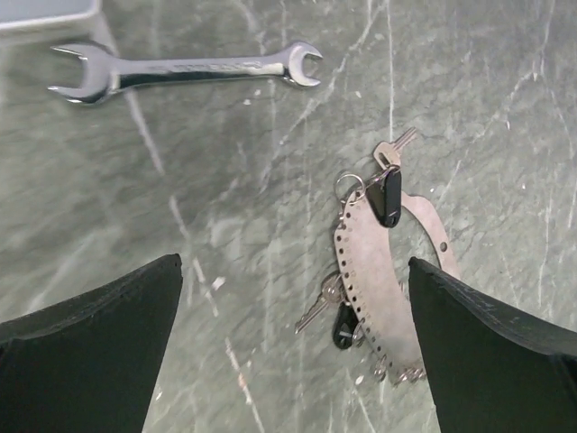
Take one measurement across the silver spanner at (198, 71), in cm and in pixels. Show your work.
True size ≈ 13.7 cm
Opposite edges: (84, 73), (303, 71)
Size in pixels = √((303 − 84)² + (73 − 71)²) = 219 px
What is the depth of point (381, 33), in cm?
31.8
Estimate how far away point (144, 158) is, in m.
0.23
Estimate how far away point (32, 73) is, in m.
0.20
